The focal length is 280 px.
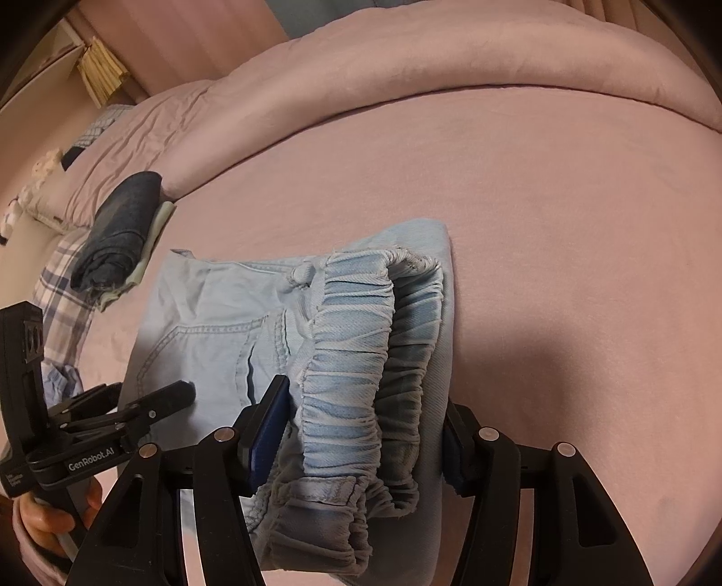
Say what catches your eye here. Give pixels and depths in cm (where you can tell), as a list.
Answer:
- gathered elastic waistband (352,343): 8.8 cm
- rolled pink duvet (451,68)
- folded dark grey garment (122,226)

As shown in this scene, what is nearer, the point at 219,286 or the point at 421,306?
the point at 421,306

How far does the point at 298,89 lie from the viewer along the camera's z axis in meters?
0.267

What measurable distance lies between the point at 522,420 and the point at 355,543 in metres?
0.081

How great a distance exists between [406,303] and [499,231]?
0.077 meters

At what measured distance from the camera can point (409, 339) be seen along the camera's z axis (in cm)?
10.7

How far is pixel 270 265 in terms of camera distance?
180 mm

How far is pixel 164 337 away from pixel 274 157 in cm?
24.0

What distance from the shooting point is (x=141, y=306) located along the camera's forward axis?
11.06 inches

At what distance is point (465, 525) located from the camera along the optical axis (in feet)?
0.279

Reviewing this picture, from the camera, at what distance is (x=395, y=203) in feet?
0.591

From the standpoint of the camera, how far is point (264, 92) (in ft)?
0.930

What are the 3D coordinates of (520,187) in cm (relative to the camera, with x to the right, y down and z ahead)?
(10.1, -7.6, 14.6)

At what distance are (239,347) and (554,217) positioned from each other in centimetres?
20.3

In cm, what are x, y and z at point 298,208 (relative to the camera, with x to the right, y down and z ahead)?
(-5.3, -8.3, 22.1)

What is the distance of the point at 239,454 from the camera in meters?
0.067

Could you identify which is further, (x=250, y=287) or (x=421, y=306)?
(x=250, y=287)
